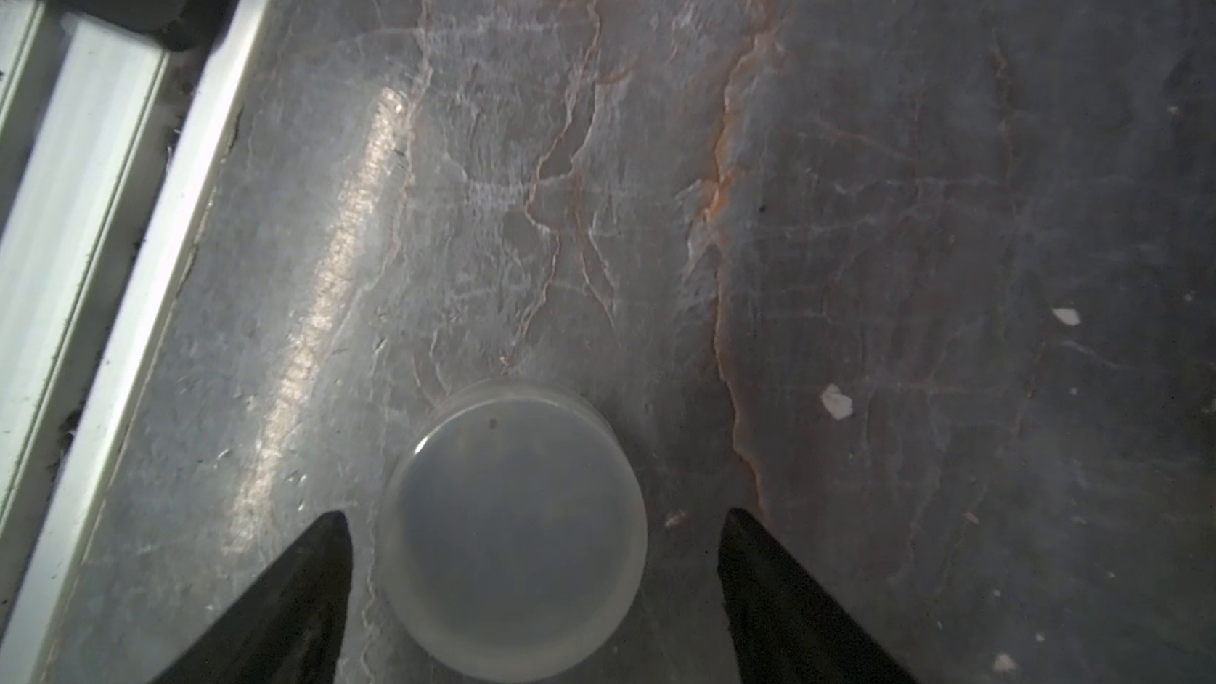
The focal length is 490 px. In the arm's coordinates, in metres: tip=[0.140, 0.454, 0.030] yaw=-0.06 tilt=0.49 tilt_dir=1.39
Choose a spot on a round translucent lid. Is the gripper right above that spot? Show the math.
Round translucent lid: pixel (512, 518)
Where the gripper would land: (535, 508)
Offset right in the image ≈ -0.006 m
Offset up in the image ≈ 0.000 m
Image right, in the arm's axes = (cos(yaw), sin(yaw)) = (cos(-0.06), sin(-0.06)) = (0.998, -0.060)
Image up, in the arm's axes = (-sin(yaw), cos(yaw)) = (0.060, 0.998)
Move = offset right * image right + offset up * image up = -0.006 * (0.998, -0.060) + 0.000 * (0.060, 0.998) = (-0.006, 0.000) m
Target = tip + move = (0.140, 0.454) + (-0.006, 0.000) = (0.134, 0.454) m
Distance to move = sqrt((-0.006)^2 + 0.000^2) = 0.006 m
Lined up (within 0.02 m)? 0.006 < 0.02, so yes
